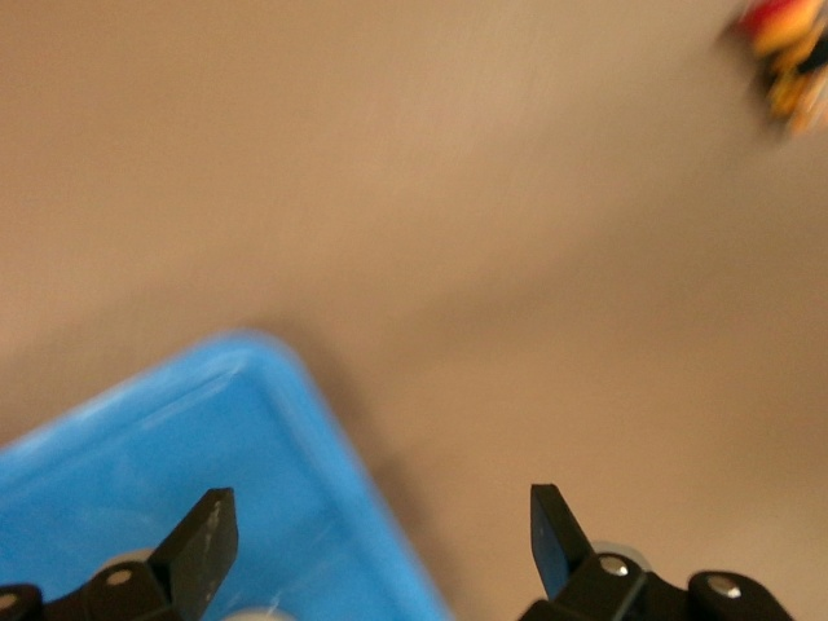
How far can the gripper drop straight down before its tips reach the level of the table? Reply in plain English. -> The tips are 5.2 inches up.
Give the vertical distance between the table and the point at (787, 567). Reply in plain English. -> Its height is 0.0 inches.
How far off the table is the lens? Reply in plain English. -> It's 11.4 inches up.
